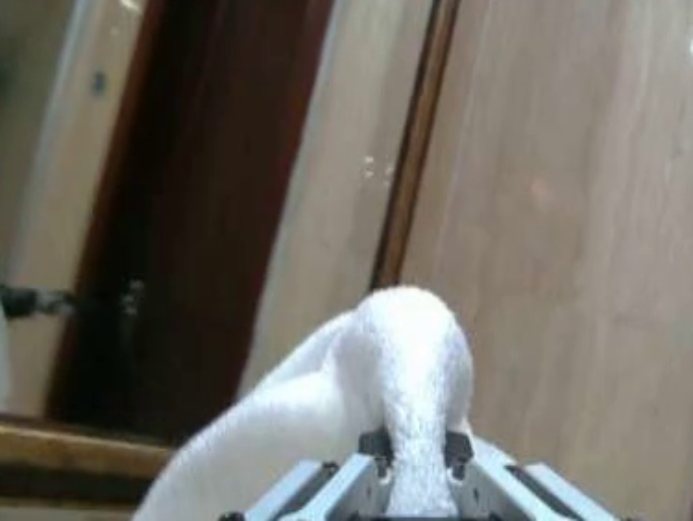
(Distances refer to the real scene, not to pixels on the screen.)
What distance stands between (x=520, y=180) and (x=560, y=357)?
0.631 feet

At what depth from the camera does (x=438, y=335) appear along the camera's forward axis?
20.6cm

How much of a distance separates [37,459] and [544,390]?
529 millimetres

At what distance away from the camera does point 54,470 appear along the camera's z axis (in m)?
0.49

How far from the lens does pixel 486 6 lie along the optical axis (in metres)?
0.88

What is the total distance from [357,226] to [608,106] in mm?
384

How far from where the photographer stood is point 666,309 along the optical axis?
2.112ft

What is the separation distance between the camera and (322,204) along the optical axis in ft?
3.31

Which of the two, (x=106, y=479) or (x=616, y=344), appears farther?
(x=616, y=344)

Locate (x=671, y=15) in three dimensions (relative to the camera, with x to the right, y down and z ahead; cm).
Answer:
(39.9, -22.5, 71.2)

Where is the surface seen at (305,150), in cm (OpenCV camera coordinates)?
(-6.9, -14.5, 106.4)

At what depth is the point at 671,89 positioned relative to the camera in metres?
0.69

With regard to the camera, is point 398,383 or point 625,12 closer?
point 398,383

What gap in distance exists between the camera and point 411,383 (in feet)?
0.63

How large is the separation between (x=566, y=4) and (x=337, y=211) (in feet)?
1.37

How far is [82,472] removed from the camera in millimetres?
509

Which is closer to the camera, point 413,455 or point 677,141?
point 413,455
